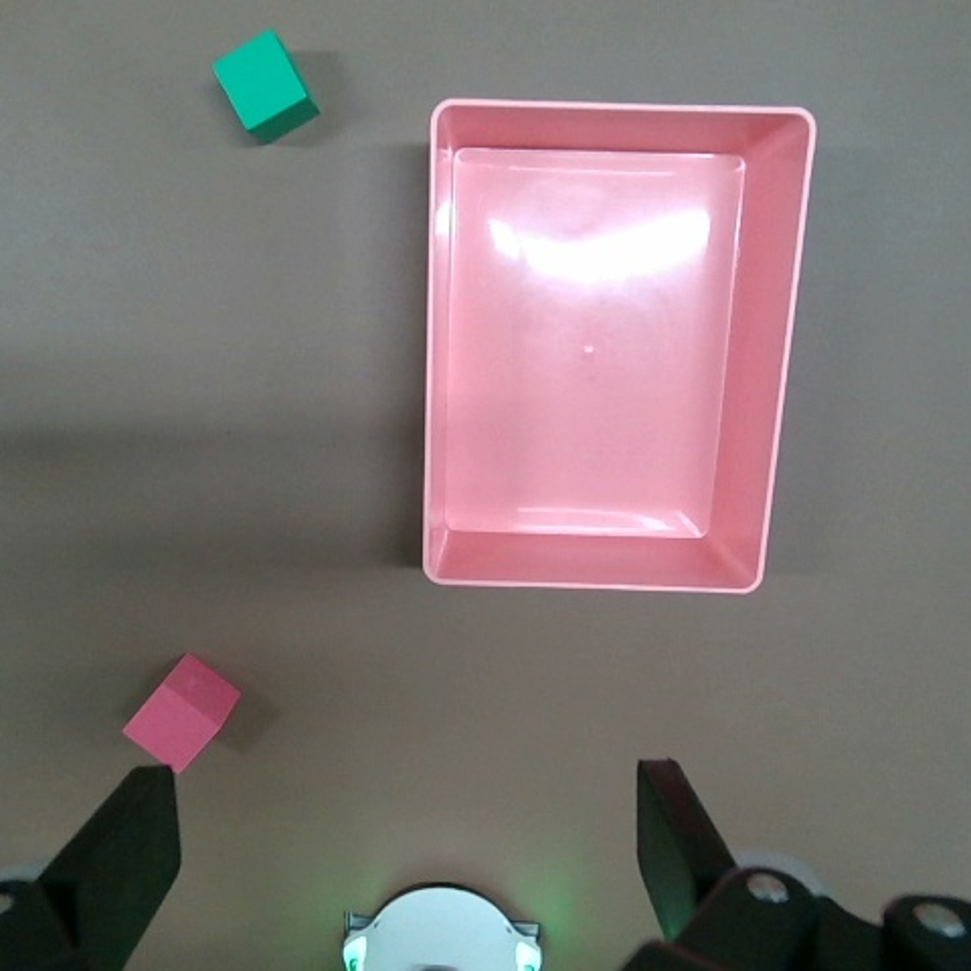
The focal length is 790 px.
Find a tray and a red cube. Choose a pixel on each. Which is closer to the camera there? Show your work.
Tray: pixel (593, 575), depth ~ 57.9 cm
Red cube: pixel (179, 713), depth ~ 64.1 cm
Comparison: 57.9 < 64.1
Closer to the camera: tray
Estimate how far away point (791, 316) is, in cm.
51.4
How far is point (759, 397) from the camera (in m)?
0.557
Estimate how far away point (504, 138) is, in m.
0.559
